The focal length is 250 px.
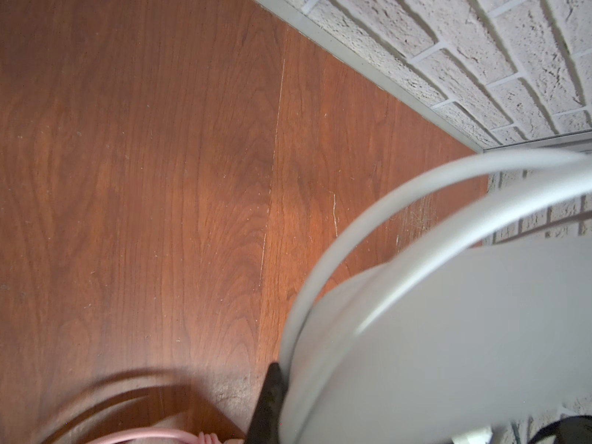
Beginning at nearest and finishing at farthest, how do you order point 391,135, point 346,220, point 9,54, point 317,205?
1. point 9,54
2. point 317,205
3. point 346,220
4. point 391,135

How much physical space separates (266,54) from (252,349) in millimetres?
292

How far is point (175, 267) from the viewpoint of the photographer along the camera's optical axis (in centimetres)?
21.7

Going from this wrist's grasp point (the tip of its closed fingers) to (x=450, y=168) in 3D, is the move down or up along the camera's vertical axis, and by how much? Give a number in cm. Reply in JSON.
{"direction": "up", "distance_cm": 6.9}

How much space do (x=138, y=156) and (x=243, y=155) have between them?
9.1 centimetres

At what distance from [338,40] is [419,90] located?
0.184 metres

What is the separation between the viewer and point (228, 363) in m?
0.248

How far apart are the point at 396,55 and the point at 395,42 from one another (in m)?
0.025

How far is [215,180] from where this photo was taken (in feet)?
0.773

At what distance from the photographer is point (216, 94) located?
23.5 cm

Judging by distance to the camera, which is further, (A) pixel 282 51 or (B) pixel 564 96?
(B) pixel 564 96

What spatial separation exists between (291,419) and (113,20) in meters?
0.266

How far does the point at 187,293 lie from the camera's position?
22.3 cm

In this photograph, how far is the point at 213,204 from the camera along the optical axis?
235 mm

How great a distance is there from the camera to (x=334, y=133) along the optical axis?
32.3cm

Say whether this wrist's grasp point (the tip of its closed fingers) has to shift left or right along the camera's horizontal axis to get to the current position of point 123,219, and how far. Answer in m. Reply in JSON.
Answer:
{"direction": "left", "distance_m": 0.134}

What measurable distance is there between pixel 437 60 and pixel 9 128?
47.8cm

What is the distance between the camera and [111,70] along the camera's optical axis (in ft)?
0.617

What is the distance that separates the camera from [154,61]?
0.205 meters

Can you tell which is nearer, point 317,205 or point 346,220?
point 317,205

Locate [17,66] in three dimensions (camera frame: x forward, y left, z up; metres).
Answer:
(0.159, 0.181, 0.094)

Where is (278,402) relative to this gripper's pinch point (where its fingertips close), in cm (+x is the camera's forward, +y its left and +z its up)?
(-2.3, 0.1, 0.6)

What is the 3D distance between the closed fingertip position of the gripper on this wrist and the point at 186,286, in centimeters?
16.2

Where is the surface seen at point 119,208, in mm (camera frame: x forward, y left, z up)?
(192, 139, 10)

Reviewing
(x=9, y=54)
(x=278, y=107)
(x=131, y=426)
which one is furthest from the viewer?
(x=278, y=107)

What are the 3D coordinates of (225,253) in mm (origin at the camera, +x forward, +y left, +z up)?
(243, 70, -30)

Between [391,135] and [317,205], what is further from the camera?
[391,135]
